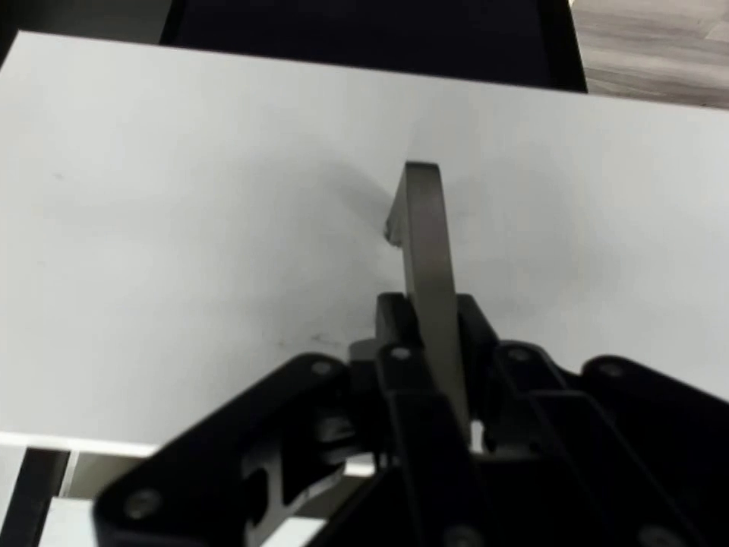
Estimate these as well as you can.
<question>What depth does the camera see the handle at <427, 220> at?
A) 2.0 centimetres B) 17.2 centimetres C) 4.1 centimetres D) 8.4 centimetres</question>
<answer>B) 17.2 centimetres</answer>
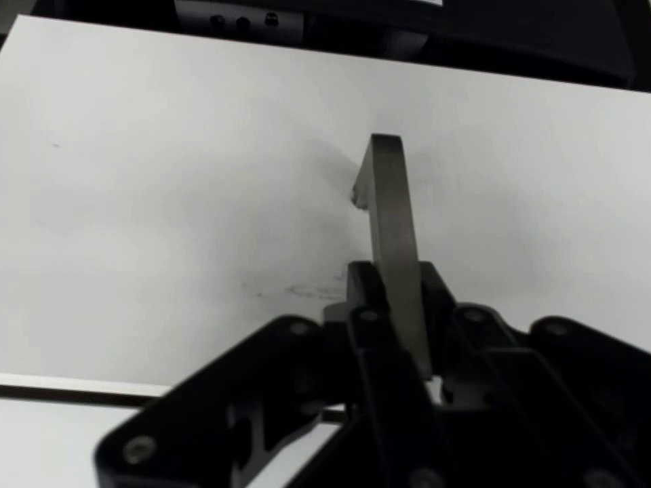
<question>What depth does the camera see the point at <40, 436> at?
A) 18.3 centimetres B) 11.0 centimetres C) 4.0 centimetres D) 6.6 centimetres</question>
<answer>A) 18.3 centimetres</answer>
